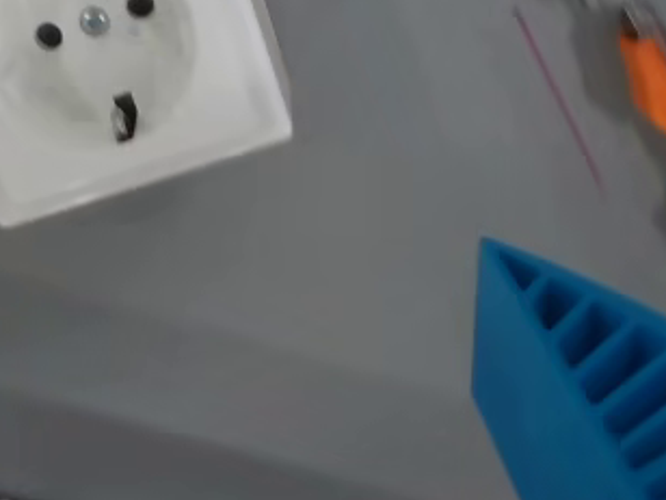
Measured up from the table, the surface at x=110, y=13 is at 31mm.
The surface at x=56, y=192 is 49mm above the table.
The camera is 286mm above the table.
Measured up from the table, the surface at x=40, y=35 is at 32mm.
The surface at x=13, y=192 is 49mm above the table.
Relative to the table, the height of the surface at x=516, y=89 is 0mm.
